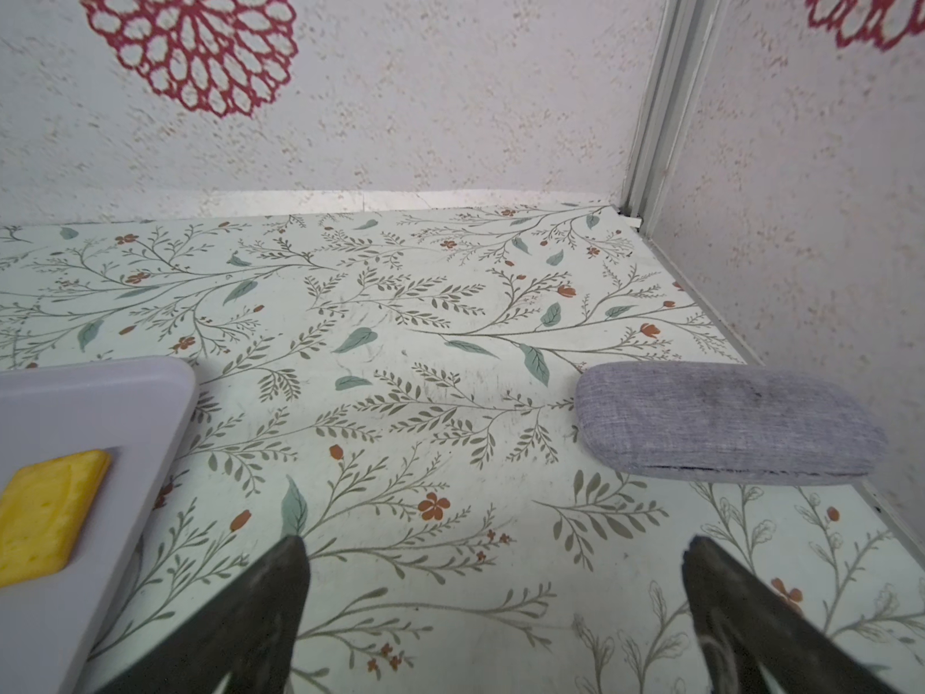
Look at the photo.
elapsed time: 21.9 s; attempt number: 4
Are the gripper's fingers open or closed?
open
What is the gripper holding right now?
The gripper isn't holding anything.
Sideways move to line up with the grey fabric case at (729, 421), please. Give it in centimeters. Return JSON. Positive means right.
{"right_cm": 11.5}
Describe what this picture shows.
A gripper is over a surface with a leaf and flower pattern, with a yellow item in a pale tray on the left and a long grey fabric object on the right.
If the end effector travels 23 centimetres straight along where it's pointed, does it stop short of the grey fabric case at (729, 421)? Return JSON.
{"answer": false}
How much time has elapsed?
21.9 s have elapsed.
